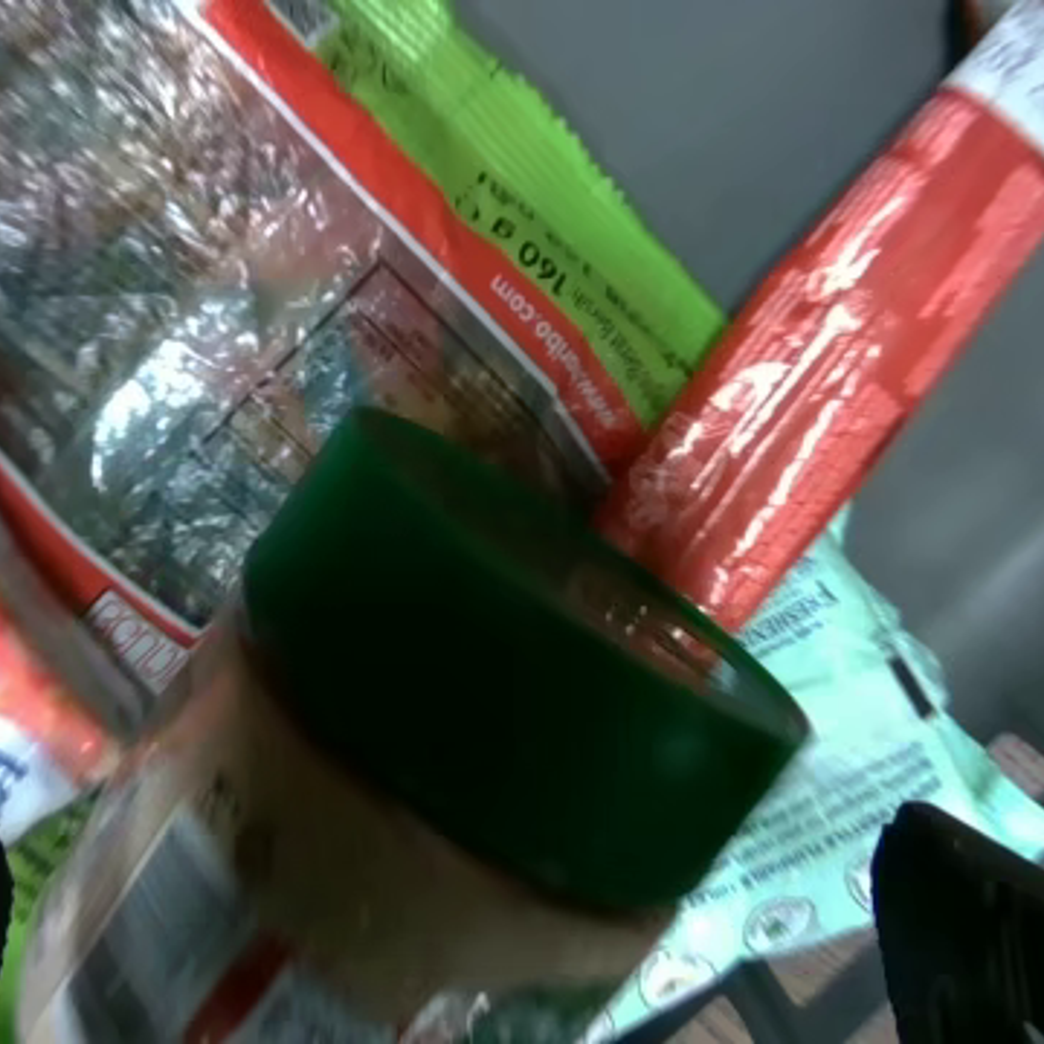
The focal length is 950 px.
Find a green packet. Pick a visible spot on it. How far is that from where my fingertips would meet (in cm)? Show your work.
Where the fingertips would meet: pixel (436, 857), depth ~ 9.5 cm
Green packet: pixel (459, 111), depth ~ 13.9 cm
Forward = object depth - fingertip depth = 13.9 - 9.5 = 4.4 cm
Right of the fingertips ~ 0.3 cm
Down from the fingertips ~ -9.5 cm
Distance = sqrt(forward**2 + right**2 + down**2) = sqrt(4.4**2 + 0.3**2 + (-9.5)**2) = 10.5 cm
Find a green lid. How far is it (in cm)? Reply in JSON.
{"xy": [506, 677], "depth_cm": 8.3}
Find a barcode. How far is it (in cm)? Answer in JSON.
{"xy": [175, 929], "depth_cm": 8.9}
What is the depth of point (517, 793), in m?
0.08
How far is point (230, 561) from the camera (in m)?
0.15
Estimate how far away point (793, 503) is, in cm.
14.2
